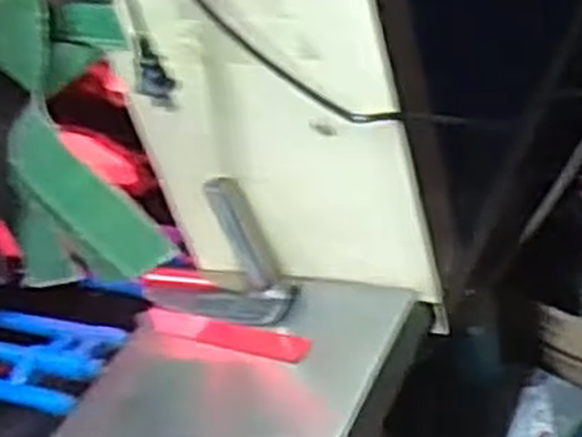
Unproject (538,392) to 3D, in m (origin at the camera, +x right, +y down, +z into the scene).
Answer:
(0.309, 0.219, 1.152)

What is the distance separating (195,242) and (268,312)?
10.1cm

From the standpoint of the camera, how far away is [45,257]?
936 millimetres

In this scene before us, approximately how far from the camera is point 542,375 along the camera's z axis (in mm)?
1170

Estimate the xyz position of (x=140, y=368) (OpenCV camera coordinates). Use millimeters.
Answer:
(-121, 127, 842)

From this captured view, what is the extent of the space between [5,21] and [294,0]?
0.668ft

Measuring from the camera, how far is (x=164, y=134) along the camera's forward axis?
81.0cm

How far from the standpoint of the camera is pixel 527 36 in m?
1.011

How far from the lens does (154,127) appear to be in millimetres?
809

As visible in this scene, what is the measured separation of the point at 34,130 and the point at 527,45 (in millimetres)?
515

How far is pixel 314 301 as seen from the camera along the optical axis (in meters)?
0.844

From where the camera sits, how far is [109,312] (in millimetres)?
1204

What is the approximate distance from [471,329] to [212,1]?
0.582 metres

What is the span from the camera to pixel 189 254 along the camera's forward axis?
2.934ft

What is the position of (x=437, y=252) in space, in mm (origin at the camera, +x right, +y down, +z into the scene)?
(123, 28, 782)

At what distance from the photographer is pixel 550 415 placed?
44.00 inches
